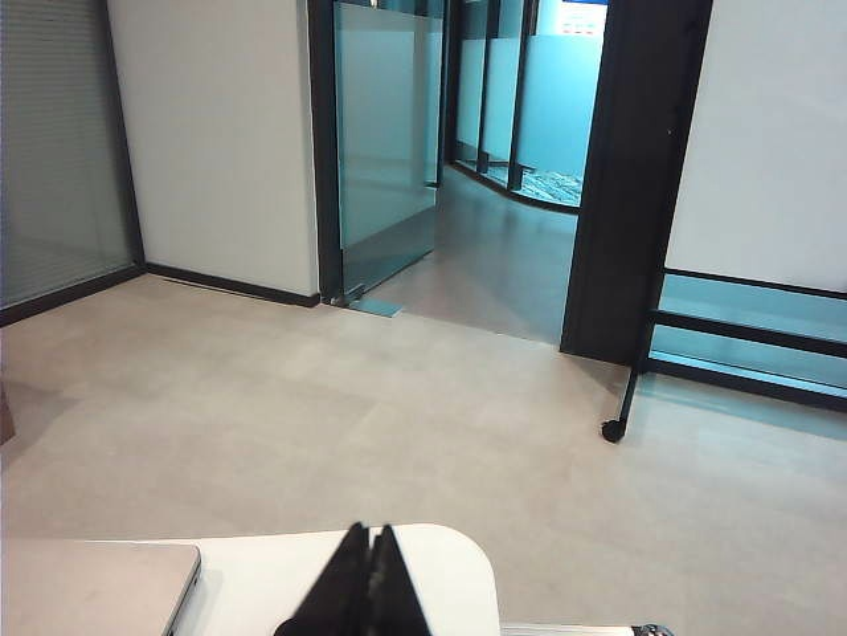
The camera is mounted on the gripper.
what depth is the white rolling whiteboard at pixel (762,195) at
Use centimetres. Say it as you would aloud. One hundred fifty-nine centimetres
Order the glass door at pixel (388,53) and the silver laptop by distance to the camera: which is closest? The silver laptop
